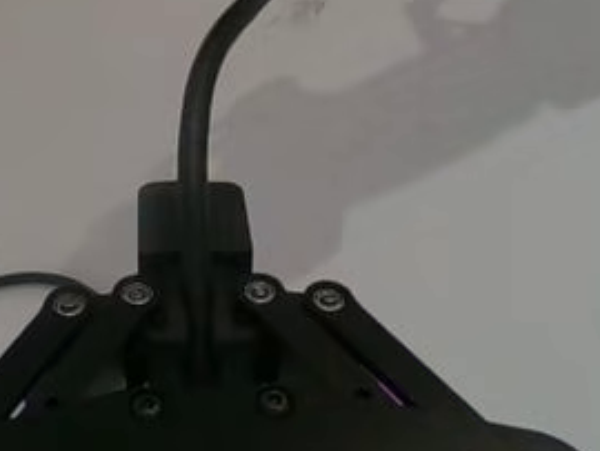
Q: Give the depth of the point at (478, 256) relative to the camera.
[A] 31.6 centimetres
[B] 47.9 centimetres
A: [A]
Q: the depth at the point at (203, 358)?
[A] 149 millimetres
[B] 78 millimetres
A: [A]
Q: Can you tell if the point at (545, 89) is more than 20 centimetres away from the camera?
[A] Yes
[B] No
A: [A]
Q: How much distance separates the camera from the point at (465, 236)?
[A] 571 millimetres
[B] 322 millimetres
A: [B]
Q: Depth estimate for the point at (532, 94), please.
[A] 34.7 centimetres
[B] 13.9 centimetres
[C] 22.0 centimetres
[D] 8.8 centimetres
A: [A]
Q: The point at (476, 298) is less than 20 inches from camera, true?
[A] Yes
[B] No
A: [A]
